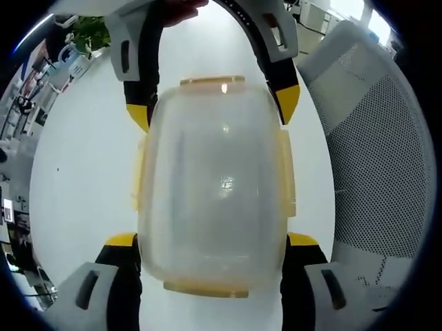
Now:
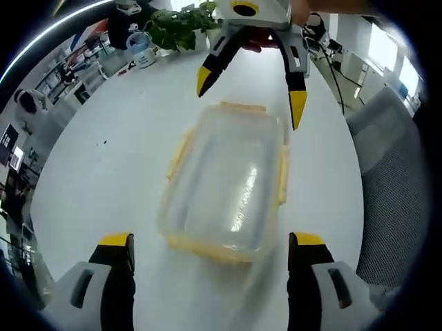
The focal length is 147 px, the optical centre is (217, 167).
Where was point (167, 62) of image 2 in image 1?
[99, 64]
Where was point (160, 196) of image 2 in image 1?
[99, 214]
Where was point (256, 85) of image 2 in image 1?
[174, 59]
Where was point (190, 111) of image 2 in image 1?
[109, 116]
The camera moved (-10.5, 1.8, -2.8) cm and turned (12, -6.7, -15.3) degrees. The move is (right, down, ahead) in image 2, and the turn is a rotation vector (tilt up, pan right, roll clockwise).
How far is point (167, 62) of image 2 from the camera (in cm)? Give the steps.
In image 1: (99, 64)
Lens distortion: too large to triangulate
Depth by eye ≈ 51.6 cm
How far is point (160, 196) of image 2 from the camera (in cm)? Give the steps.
In image 1: (99, 214)
Lens distortion: too large to triangulate
Depth by eye ≈ 21.0 cm
